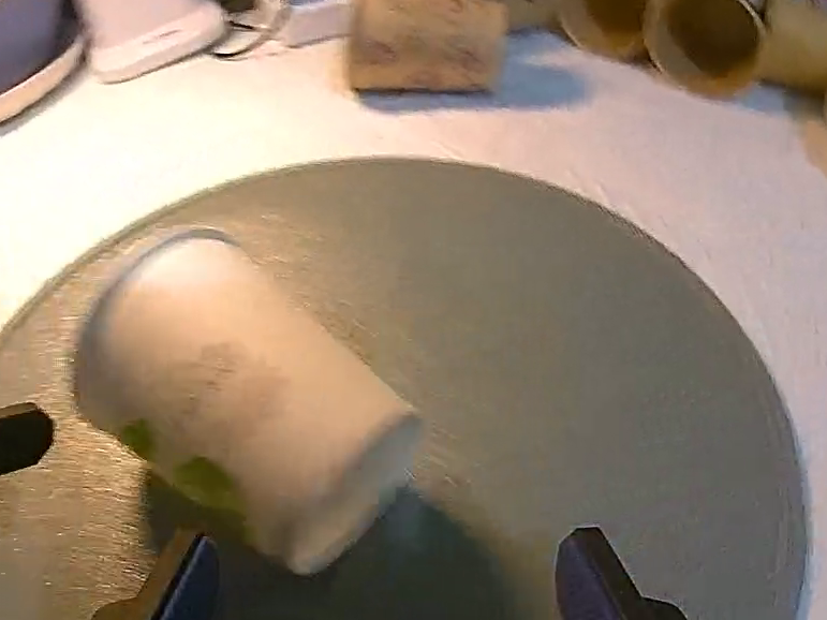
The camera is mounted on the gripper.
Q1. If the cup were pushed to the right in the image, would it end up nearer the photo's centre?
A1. yes

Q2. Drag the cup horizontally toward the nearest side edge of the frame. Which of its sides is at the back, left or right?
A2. right

